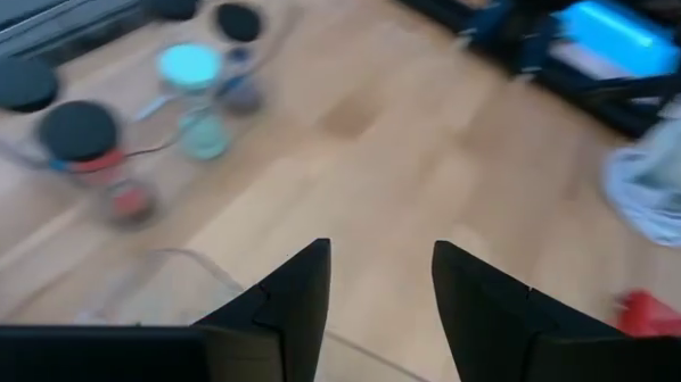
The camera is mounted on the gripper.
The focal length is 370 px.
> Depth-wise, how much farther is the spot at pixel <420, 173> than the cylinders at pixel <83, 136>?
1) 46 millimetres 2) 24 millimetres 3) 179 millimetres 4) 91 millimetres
3
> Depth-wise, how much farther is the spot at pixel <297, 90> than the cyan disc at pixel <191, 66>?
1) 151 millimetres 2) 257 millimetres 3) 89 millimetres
1
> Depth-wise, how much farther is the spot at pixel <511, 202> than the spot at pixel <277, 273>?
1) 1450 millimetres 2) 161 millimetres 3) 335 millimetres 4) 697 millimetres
3
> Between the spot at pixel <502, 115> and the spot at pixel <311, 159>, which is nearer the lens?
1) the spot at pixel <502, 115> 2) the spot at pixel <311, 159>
2
